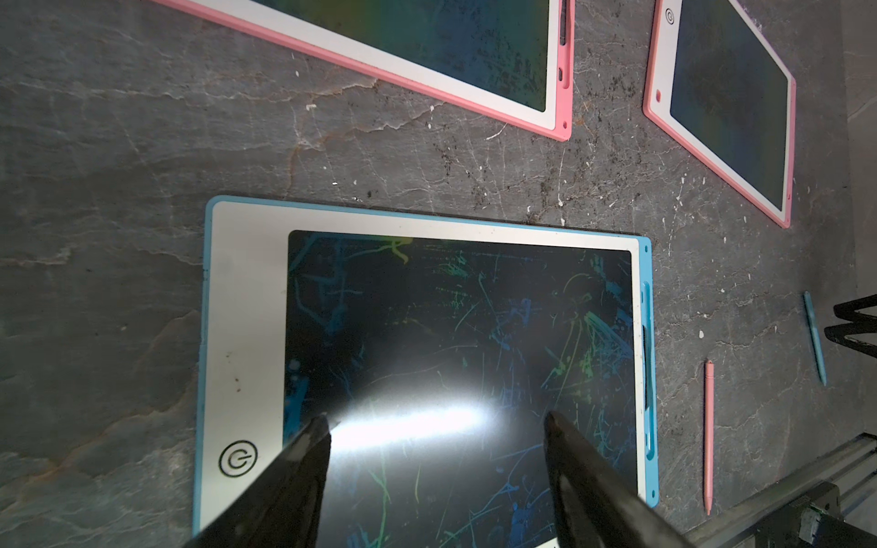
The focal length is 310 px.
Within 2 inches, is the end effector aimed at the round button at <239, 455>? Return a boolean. false
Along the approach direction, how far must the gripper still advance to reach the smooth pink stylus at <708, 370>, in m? approx. 0.140 meters
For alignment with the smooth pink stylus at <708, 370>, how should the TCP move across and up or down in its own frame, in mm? right 240 millimeters and down 111 millimeters
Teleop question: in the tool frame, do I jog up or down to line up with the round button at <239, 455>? down
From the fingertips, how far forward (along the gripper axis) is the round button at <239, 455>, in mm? approx. 14 millimeters
